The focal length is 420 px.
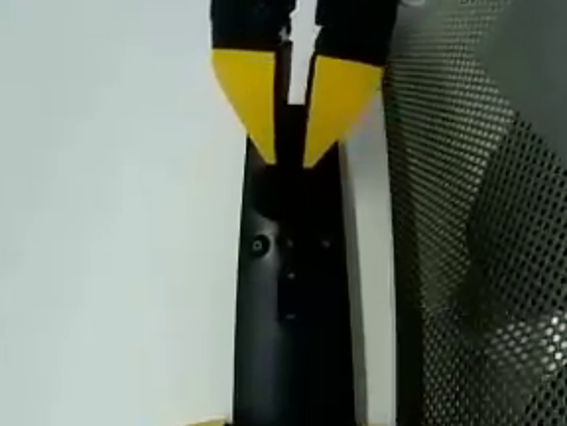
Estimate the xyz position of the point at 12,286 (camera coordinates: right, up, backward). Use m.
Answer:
(-0.116, -0.031, -0.148)

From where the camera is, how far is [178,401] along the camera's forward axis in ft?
0.417

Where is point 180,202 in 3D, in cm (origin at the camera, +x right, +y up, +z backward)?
(-4.2, 0.4, -16.6)

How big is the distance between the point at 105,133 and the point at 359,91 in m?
0.127

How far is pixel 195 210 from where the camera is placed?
0.164 meters

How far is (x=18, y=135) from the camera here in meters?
0.191

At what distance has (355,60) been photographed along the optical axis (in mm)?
118

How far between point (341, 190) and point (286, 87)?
0.141 ft

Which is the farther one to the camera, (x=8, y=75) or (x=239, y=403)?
(x=8, y=75)

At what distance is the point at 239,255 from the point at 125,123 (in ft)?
0.314

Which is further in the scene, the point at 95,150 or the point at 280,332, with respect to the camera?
the point at 95,150

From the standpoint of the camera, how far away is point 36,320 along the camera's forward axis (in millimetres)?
141

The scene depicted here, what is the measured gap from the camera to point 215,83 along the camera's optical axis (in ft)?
0.654

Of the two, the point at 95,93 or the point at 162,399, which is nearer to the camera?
the point at 162,399

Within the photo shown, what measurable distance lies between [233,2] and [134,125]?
0.315 feet

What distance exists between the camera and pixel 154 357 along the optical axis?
0.442 ft

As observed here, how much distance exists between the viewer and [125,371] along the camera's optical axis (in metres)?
0.132

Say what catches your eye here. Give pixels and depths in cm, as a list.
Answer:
- small round button [262,243]: 14.3 cm
- long black remote [288,302]: 13.0 cm
